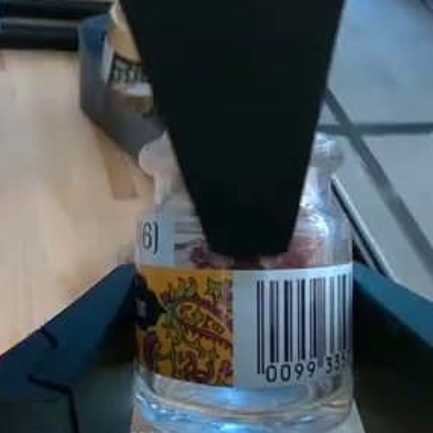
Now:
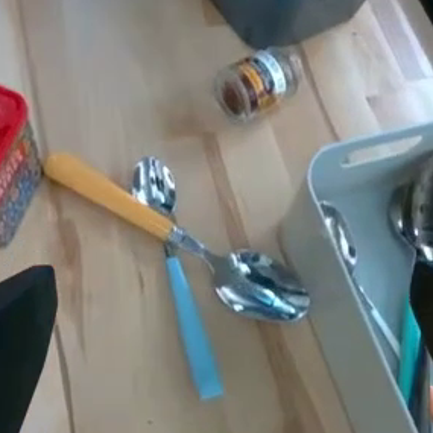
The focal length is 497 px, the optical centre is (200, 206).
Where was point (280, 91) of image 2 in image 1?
hidden
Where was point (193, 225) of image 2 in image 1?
hidden
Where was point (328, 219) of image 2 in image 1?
hidden
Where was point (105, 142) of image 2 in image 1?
[5, 317]
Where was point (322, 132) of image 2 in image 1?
hidden
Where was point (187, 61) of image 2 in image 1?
[93, 233]
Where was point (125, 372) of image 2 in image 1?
out of view
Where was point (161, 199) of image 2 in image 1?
hidden
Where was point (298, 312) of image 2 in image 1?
out of view
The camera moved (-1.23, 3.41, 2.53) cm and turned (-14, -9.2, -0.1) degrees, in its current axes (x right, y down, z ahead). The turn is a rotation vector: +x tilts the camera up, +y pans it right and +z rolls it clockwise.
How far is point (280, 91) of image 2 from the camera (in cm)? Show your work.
Match in image 1: hidden, so can't triangulate
Depth by eye ≈ 34.9 cm
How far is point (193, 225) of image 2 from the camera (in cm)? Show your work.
Match in image 1: hidden, so can't triangulate
Depth by eye ≈ 33.1 cm
